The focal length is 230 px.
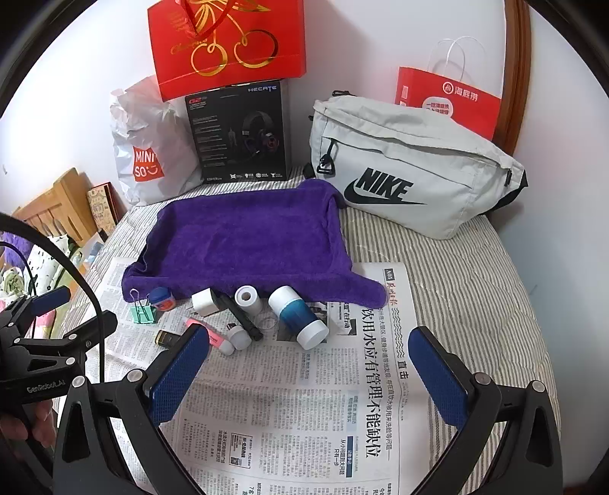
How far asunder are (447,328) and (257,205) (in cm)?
37.9

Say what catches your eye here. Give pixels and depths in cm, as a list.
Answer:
- blue-and-white bottle (299,318): 25.3 cm
- red paper bag (447,99): 32.9 cm

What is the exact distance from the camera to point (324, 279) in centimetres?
28.5

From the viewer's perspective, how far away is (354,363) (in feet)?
0.804

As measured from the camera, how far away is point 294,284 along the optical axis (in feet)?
0.946

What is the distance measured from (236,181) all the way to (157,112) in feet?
0.853

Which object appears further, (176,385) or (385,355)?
(385,355)

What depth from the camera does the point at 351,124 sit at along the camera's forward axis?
0.349m

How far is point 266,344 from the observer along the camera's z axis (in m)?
0.265

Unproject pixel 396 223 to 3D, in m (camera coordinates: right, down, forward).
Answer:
(0.161, -0.066, 0.411)

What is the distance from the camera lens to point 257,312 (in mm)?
289

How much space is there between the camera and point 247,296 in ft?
0.938

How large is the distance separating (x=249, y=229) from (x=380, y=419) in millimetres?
347

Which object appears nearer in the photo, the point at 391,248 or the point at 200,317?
the point at 200,317

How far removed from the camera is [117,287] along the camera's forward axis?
0.317 m

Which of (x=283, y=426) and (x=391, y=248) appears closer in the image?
(x=283, y=426)

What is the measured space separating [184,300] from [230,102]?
38.0 cm

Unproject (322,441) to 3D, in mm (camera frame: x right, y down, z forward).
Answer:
(13, 185, 186)
